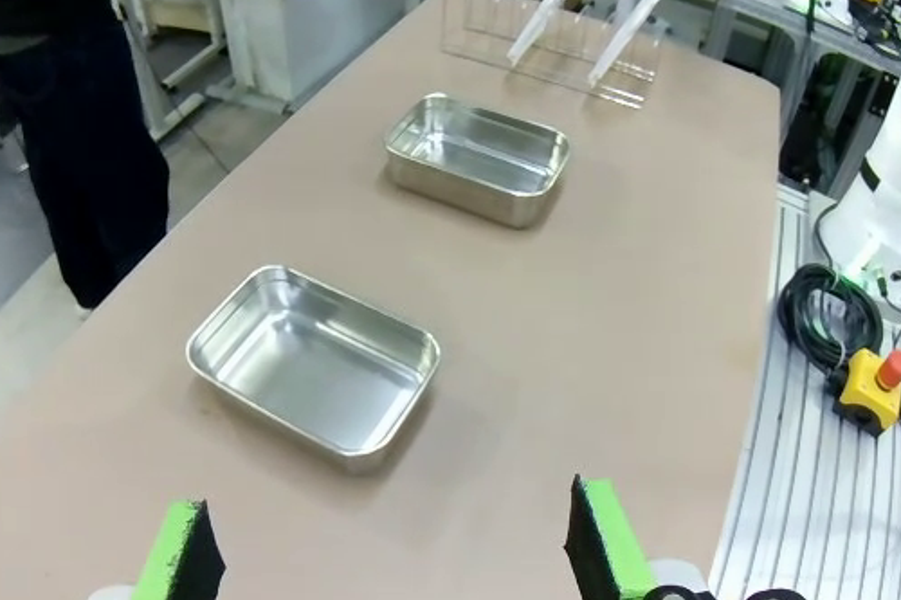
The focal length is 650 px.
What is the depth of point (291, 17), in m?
2.184
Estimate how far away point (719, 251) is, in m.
0.643
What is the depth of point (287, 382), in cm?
55.1
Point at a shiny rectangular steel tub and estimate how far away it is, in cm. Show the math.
Position in the image: (310, 357)
Edge pixels: (226, 302), (407, 413)
Apparent span = √((407 - 226)² + (413 - 302)²) = 212 px
Real span ≈ 17.9 cm
Depth = focal length · real span / apparent span = 650 · 17.9 / 212 = 54.9 cm
